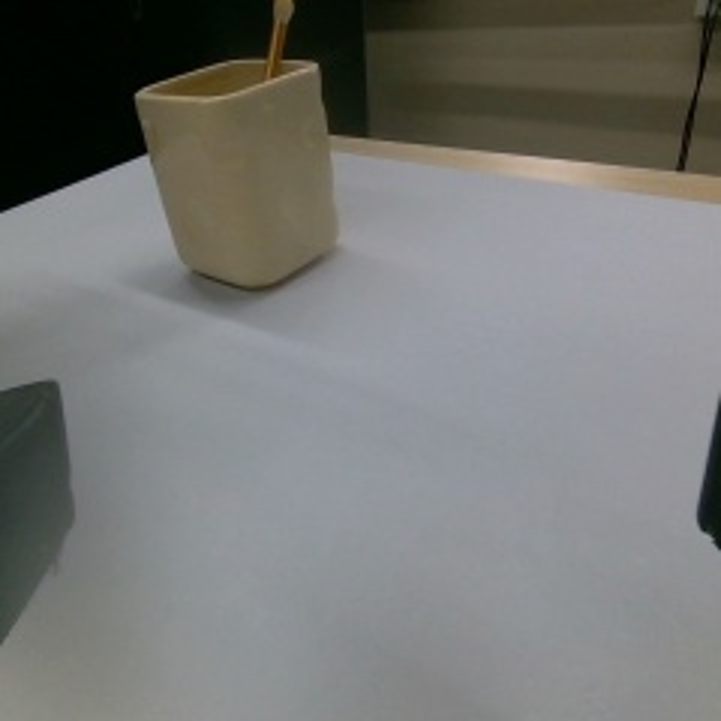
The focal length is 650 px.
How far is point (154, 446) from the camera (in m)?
0.28
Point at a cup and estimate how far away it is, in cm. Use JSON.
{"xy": [241, 169], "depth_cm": 33.4}
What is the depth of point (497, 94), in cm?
152.4
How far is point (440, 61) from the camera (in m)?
1.57
